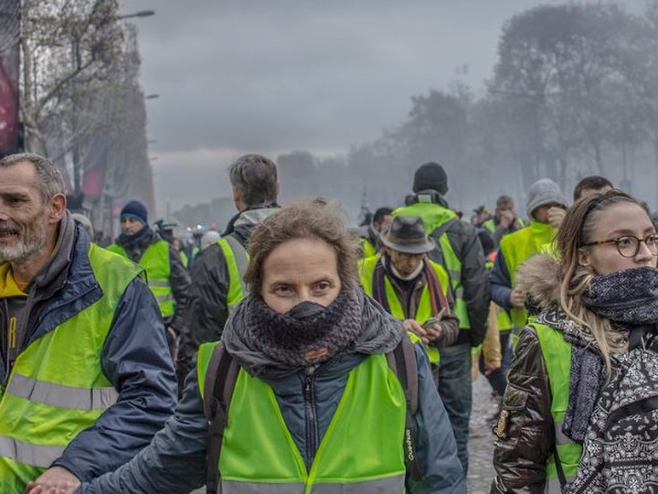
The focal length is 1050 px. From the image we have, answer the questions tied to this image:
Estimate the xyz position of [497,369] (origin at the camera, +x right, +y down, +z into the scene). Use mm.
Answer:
(1294, 936, 8062)

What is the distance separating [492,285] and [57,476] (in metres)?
4.24

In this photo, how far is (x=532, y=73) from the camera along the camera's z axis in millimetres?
59792

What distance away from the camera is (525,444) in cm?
284

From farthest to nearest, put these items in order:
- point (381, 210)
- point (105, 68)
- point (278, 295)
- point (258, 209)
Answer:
point (105, 68) → point (381, 210) → point (258, 209) → point (278, 295)

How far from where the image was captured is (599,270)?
9.85 ft

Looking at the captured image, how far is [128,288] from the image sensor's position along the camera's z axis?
3354mm

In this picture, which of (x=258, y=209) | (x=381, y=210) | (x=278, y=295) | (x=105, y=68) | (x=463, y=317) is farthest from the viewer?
(x=105, y=68)

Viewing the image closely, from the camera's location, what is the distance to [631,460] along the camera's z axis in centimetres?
268

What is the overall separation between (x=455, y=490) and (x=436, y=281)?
3197 millimetres

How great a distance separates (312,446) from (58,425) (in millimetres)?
985

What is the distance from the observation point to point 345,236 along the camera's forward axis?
9.23 ft

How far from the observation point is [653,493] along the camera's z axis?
2.64 m

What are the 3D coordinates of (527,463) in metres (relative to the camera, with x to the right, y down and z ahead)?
(0.54, 0.59, 2.85)

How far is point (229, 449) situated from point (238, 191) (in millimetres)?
2839

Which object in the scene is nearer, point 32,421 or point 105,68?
point 32,421

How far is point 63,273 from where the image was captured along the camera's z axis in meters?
3.28

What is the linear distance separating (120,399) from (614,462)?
149 centimetres

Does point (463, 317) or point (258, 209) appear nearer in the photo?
point (258, 209)

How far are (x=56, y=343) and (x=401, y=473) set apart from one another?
121cm

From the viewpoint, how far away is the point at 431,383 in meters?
2.78

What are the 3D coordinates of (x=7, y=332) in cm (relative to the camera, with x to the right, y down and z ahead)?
(-99, 26, 327)

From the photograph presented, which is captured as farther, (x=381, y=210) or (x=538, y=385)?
(x=381, y=210)
